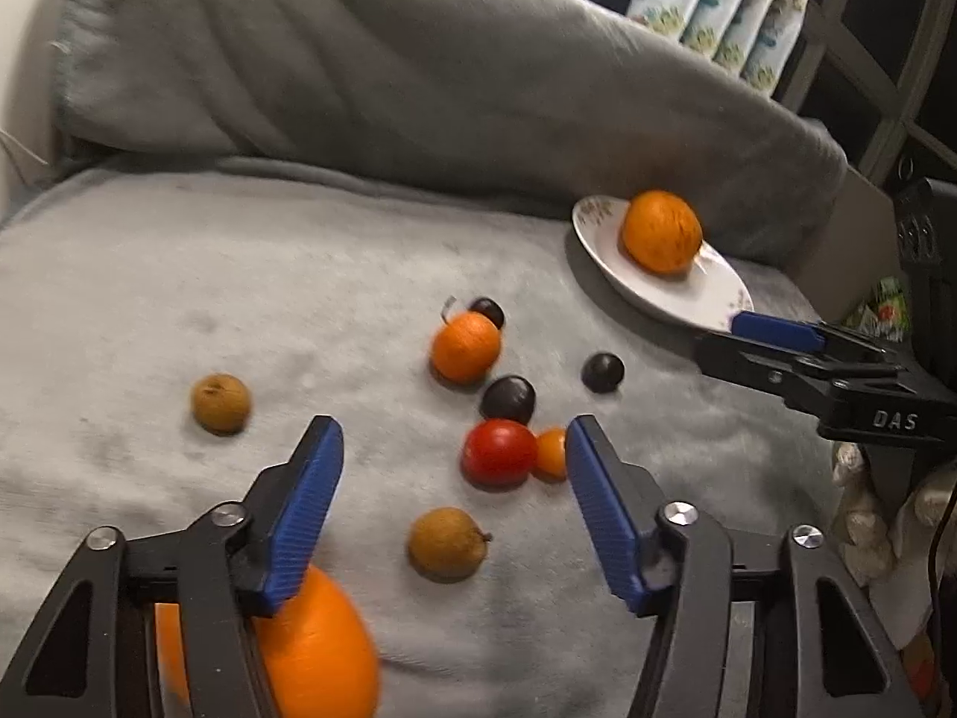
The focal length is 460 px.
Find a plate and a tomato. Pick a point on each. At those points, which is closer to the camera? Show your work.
Plate: pixel (706, 299), depth ≈ 36.6 cm
Tomato: pixel (498, 450), depth ≈ 18.5 cm
Compare the depths: 18.5 < 36.6
Closer: tomato
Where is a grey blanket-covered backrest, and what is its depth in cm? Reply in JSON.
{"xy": [453, 74], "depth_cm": 30.1}
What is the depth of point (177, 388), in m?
0.184
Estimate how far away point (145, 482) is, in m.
0.144
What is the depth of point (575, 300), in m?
0.320
